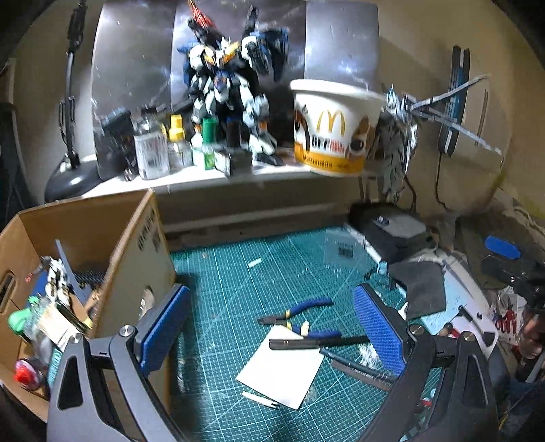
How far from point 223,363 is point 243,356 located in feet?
0.09

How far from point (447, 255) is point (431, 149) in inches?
17.15

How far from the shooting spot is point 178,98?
1.055ft

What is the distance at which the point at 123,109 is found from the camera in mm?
214

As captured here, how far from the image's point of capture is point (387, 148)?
1.132 feet

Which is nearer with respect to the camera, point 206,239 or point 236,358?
point 236,358

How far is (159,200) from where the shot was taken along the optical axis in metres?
0.37

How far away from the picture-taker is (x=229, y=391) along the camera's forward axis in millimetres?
183

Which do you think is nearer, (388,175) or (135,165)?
(135,165)

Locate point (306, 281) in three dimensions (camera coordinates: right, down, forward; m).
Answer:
(0.056, 0.087, 0.331)

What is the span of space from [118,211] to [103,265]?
123mm

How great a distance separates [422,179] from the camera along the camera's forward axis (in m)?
0.73

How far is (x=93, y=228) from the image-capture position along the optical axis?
231 mm

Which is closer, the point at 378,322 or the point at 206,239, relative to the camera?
the point at 378,322

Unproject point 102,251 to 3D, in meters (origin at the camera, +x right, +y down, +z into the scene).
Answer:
(-0.270, 0.037, 0.255)

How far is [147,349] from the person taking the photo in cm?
5.9

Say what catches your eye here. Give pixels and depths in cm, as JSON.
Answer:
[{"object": "white paper sheet", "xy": [283, 369], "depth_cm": 21.1}, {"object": "cardboard box", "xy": [136, 245], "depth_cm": 17.3}, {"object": "robot model", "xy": [225, 102], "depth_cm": 27.8}, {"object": "paper bucket", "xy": [336, 131], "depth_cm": 28.1}, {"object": "blue-handled pliers", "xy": [300, 308], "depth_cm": 28.1}]

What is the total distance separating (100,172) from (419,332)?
419mm
